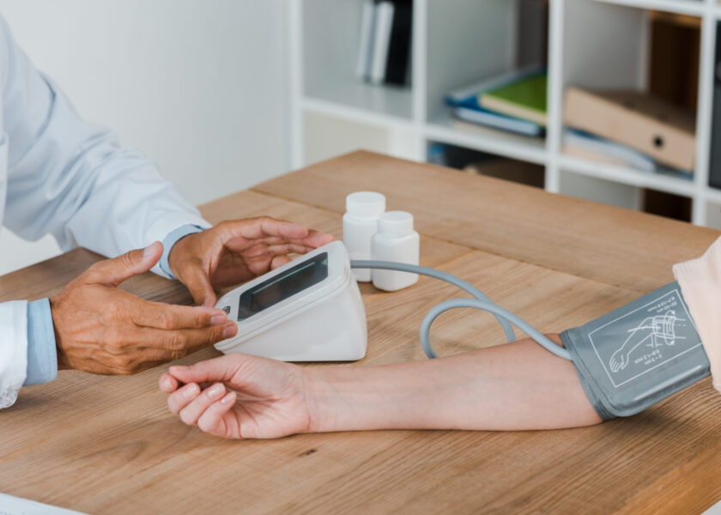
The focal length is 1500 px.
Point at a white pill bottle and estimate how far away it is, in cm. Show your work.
Position in the image: (361, 227)
Endpoints: (356, 280), (365, 191)
Size in the image = sqrt((365 - 356)^2 + (280 - 191)^2) = 89 px
Real size ≈ 9.8 cm
Distance = focal length * real size / size in the image = 1500 * 9.8 / 89 = 165.2 cm
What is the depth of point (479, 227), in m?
1.816
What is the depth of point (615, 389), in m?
1.374
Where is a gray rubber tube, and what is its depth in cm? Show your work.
Position in the image: (465, 303)
Endpoints: (354, 260), (570, 354)
Size in the image = sqrt((570 - 354)^2 + (354 - 260)^2) = 236 px
Real size ≈ 23.0 cm
Distance = focal length * real size / size in the image = 1500 * 23.0 / 236 = 146.2 cm
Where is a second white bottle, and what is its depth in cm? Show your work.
Position in the image: (395, 250)
Endpoints: (392, 291), (397, 211)
Size in the image = sqrt((397 - 392)^2 + (291 - 211)^2) = 80 px
Real size ≈ 8.7 cm
Distance = focal length * real size / size in the image = 1500 * 8.7 / 80 = 163.1 cm
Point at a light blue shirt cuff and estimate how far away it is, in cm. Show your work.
Position in the image: (40, 344)
Endpoints: (40, 299), (40, 383)
Size in the image = 383 - 299 = 84 px
Real size ≈ 7.9 cm
Distance = focal length * real size / size in the image = 1500 * 7.9 / 84 = 141.1 cm
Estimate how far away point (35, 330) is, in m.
1.429
